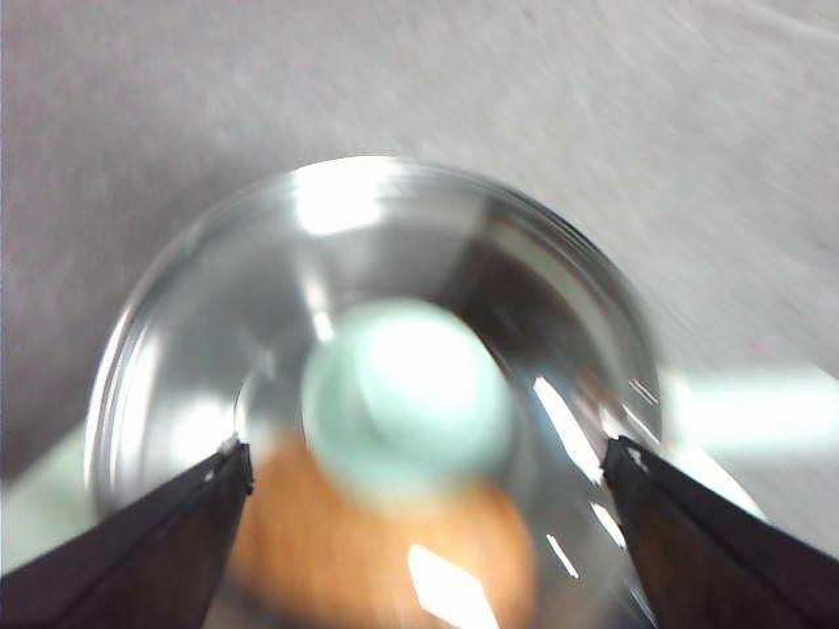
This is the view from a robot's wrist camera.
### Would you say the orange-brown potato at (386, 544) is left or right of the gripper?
left

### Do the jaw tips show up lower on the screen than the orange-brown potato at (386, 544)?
nope

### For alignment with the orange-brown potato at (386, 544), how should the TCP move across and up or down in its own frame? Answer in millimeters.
left by 13 millimeters, down by 44 millimeters

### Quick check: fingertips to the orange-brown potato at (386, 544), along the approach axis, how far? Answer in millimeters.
roughly 25 millimeters

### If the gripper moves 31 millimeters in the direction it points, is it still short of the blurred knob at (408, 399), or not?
nope

